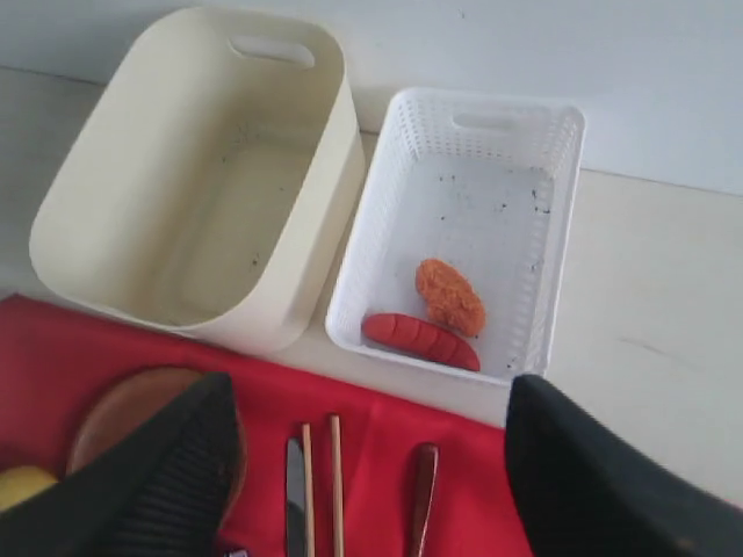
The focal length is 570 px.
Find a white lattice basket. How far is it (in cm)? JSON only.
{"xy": [473, 173], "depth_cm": 50.1}
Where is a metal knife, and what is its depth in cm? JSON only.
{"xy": [295, 458], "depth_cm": 44.0}
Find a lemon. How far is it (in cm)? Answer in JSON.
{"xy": [21, 482], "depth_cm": 43.5}
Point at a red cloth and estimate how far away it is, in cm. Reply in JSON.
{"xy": [63, 356], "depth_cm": 50.2}
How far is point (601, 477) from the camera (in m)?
0.08
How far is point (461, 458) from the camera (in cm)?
41.5
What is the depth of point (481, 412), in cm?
43.3
